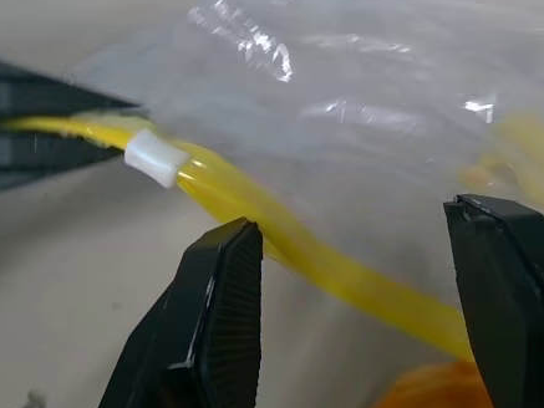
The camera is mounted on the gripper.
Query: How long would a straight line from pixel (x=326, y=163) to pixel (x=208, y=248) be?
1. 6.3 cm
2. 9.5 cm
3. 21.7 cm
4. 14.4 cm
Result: 2
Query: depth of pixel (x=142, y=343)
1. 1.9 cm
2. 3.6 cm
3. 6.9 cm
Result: 3
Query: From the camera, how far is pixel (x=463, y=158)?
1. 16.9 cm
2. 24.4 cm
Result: 1
